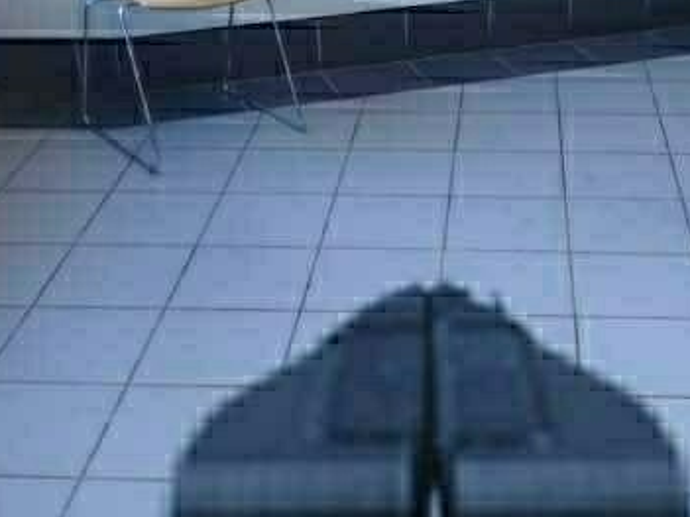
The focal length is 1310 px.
Could you tell me how far apart the spot at pixel (26, 154) and the spot at pixel (506, 138) really are? Use feet.
Close to 3.8 ft.

What's the distance to the spot at pixel (492, 160) from the camera position? Use feet.
10.1 ft.

Which one is closer up, the spot at pixel (26, 154) or the spot at pixel (128, 311)?
The spot at pixel (128, 311) is nearer.

depth of the spot at pixel (30, 350)
Use feet.
The spot at pixel (30, 350) sits about 8.1 ft away.

